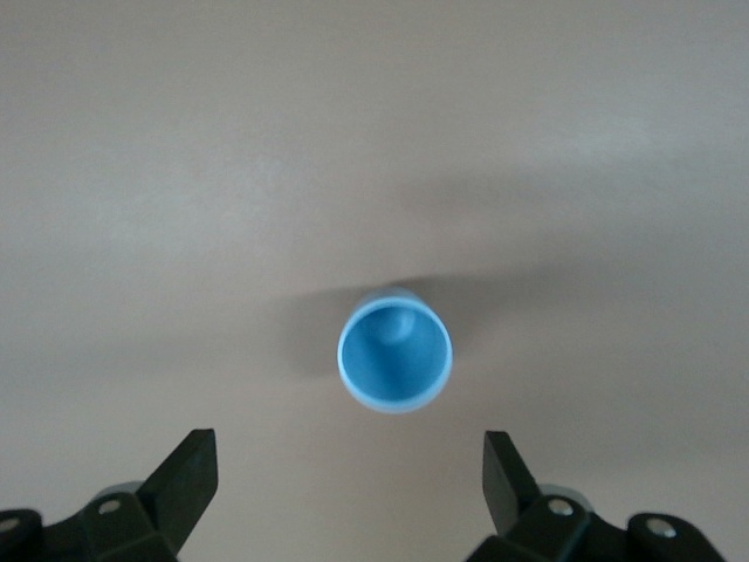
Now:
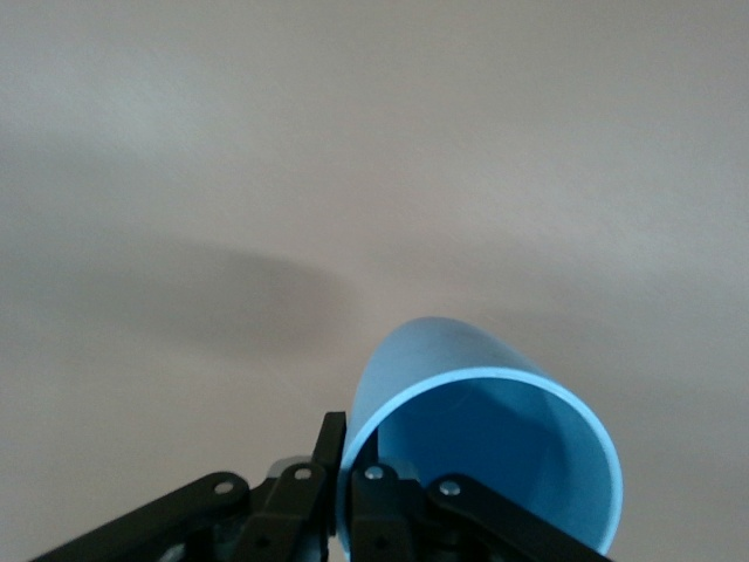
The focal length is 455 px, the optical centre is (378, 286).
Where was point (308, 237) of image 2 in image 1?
[605, 282]
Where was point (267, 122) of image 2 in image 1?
[554, 211]
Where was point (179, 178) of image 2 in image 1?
[502, 274]
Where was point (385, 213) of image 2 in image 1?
[658, 245]
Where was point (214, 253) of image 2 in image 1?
[539, 319]
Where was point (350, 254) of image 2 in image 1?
[639, 284]
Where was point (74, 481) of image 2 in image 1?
[475, 518]
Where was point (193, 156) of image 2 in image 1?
[508, 255]
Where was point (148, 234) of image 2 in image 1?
[488, 322]
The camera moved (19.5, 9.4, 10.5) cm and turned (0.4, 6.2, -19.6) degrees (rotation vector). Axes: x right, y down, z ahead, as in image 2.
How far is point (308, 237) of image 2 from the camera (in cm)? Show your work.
Match in image 1: (605, 282)
Lens distortion: small
Without the rotation = (605, 282) rotated by (-0.4, -6.2, 19.6) degrees = (536, 350)
Disparity in x = 536 - 308 = 228 px
Pixels from centre = 536 - 378 = 158 px
Depth = (focal length * move right - pixels from centre * move ahead) / disparity = (455 * 19.5 - 158 * 10.5) / 228 = (8872.5 - 1659) / 228 = 7213.5 / 228 = 31.6 cm
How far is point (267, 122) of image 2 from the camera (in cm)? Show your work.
Match in image 1: (554, 211)
Lens distortion: small
Without the rotation = (554, 211) rotated by (-0.4, -6.2, 19.6) degrees = (514, 270)
Disparity in x = 514 - 267 = 247 px
Pixels from centre = 514 - 378 = 136 px
Depth = (focal length * move right - pixels from centre * move ahead) / disparity = (455 * 19.5 - 136 * 10.5) / 247 = (8872.5 - 1428) / 247 = 7444.5 / 247 = 30.1 cm
